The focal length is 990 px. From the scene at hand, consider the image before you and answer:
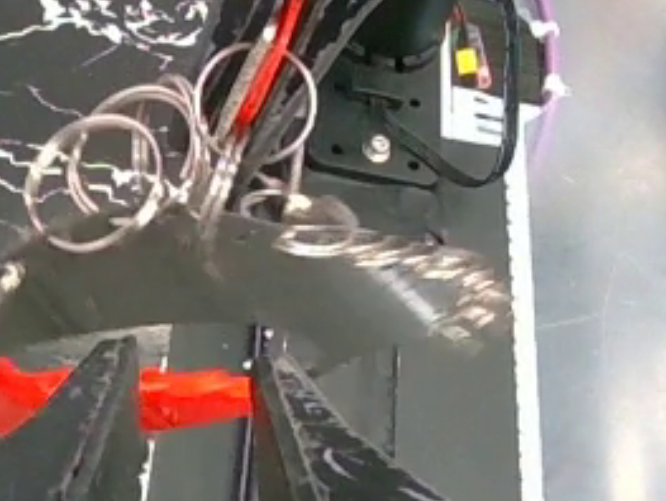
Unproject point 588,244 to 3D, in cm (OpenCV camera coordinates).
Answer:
(12.9, -0.3, 52.2)

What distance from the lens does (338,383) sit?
0.443 m

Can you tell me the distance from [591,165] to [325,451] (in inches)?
18.56

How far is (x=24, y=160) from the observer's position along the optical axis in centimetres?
45.6

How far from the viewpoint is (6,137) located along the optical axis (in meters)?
0.459

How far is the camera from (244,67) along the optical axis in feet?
0.473

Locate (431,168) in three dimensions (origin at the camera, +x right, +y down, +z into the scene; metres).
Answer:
(0.049, -0.042, 0.514)

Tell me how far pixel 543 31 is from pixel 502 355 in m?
0.208

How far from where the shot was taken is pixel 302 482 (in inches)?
3.68

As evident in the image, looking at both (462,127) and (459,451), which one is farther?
(462,127)

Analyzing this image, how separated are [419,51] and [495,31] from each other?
0.252 feet

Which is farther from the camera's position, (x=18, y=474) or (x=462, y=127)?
(x=462, y=127)

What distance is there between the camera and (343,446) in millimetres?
105

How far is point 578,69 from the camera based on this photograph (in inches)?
22.97

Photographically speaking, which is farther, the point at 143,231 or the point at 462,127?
the point at 462,127

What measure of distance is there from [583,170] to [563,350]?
111 mm

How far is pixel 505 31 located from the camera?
582mm

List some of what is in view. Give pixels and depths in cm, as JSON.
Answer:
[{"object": "single grey fob", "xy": [160, 289], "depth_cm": 15.0}]
